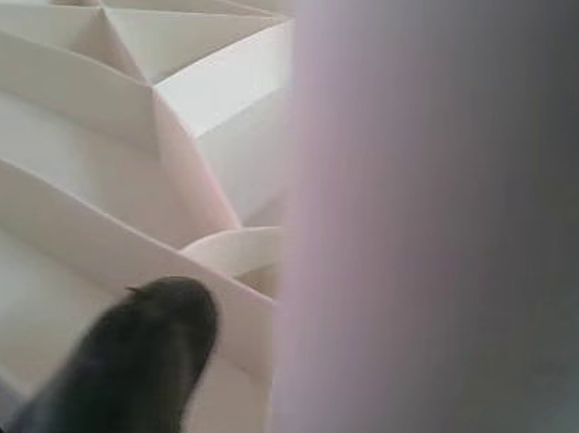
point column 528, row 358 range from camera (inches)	2.3
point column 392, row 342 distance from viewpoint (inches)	2.8
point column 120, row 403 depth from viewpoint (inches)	2.5
